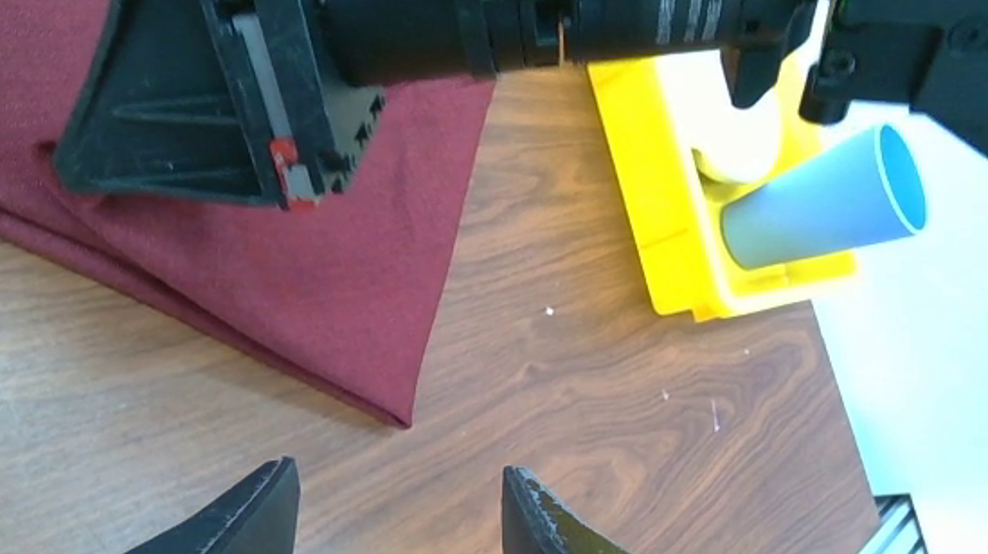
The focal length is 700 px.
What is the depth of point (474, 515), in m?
0.371
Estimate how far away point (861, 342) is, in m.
0.709
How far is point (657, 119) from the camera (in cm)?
46.9
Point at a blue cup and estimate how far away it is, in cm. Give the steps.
Pixel: (853, 196)
Edges: (810, 161), (833, 252)
Apparent size = √((833 − 810)² + (252 − 161)²) = 94 px
Actual size ≈ 7.2 cm
Distance = focal length × actual size / apparent size = 700 × 7.2 / 94 = 53.6 cm
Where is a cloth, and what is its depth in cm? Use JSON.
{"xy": [326, 292], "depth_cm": 33.3}
